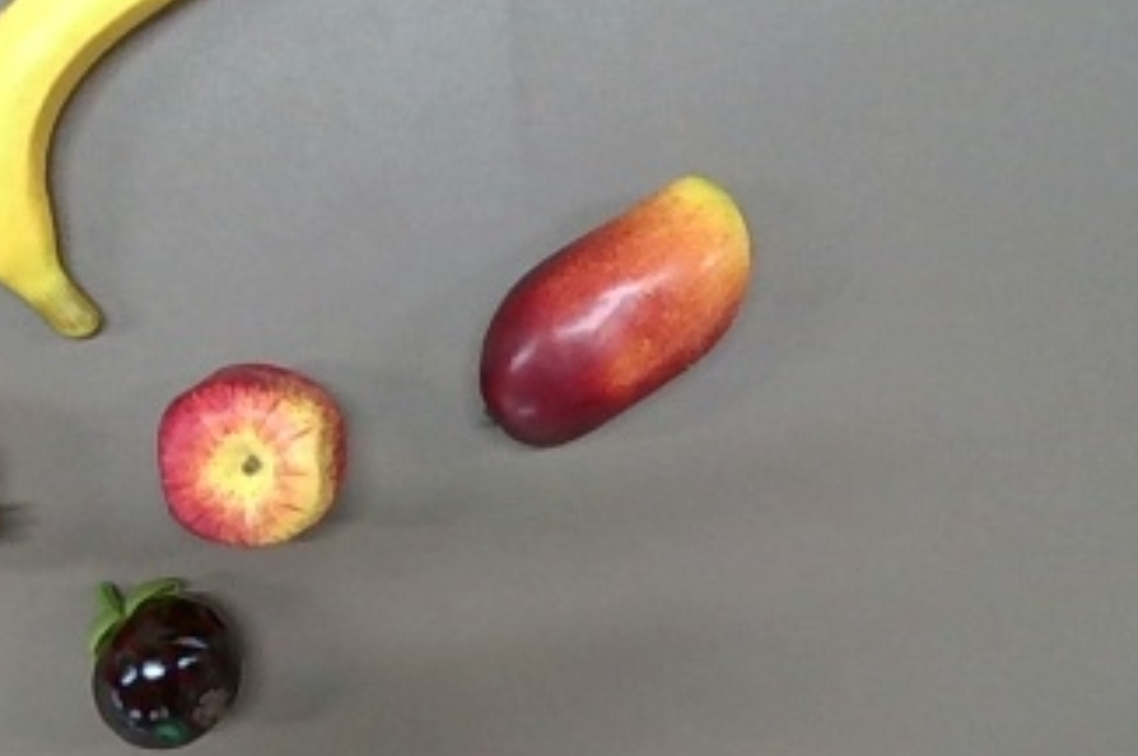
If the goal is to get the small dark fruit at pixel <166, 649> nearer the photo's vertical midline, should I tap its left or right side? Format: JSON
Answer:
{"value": "left"}
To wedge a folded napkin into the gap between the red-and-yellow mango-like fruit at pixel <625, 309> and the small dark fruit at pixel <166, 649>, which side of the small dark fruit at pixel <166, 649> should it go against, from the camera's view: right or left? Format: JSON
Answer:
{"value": "right"}
